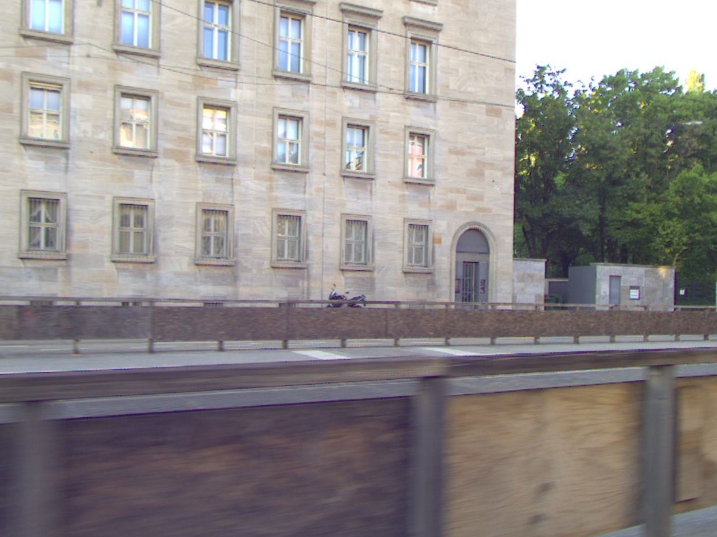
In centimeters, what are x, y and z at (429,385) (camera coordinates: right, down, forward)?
(105, 171, 1024)

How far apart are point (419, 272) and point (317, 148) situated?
24.9 ft

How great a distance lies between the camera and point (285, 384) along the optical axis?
9.94 metres

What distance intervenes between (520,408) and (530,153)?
143 ft

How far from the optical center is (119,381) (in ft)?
31.2

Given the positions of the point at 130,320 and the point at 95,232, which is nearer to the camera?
the point at 130,320

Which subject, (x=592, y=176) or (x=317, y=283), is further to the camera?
(x=592, y=176)

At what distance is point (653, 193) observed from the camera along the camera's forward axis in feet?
144

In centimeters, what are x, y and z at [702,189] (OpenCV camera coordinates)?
(1925, -426, 4006)

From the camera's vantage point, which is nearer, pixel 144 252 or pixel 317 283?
pixel 144 252

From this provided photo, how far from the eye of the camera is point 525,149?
1937 inches

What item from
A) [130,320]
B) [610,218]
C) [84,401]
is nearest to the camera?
[84,401]

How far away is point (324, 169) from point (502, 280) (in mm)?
11262

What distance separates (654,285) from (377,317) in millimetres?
30797

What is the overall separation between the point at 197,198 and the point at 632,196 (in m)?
28.2

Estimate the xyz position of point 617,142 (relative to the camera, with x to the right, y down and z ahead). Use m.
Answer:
(14.78, -6.96, 40.47)

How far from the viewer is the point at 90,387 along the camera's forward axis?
913 centimetres

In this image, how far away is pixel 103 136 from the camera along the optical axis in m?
25.4

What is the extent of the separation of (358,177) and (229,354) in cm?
1989

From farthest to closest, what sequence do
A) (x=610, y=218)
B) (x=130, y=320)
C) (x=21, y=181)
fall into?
(x=610, y=218), (x=21, y=181), (x=130, y=320)

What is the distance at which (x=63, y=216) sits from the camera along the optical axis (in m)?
24.6

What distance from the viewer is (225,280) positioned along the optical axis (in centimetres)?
2780

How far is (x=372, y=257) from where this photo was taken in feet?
103
